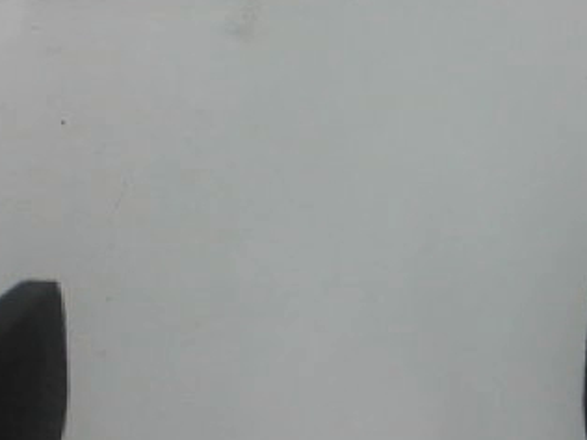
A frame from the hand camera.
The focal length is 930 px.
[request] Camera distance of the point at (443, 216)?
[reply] 41.7 cm.
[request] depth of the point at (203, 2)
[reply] 50.9 cm.
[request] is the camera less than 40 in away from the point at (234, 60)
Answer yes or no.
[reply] Yes.
